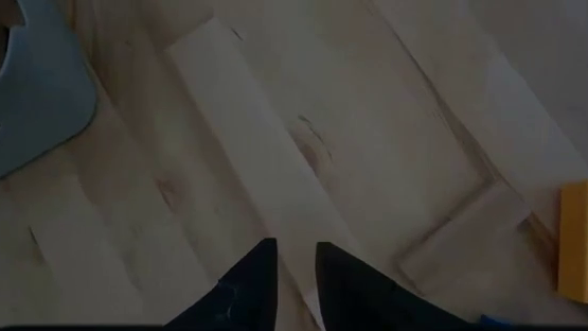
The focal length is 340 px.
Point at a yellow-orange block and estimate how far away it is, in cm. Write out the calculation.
Location: (580, 258)
Opposite edges: (580, 183), (580, 300)
Size in pixels = 300 - 183 = 117 px
True size: about 6.3 cm
Depth = focal length * true size / size in pixels = 340 * 6.3 / 117 = 18.3 cm
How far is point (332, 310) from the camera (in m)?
0.085
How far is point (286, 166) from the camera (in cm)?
22.0
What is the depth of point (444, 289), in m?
0.202
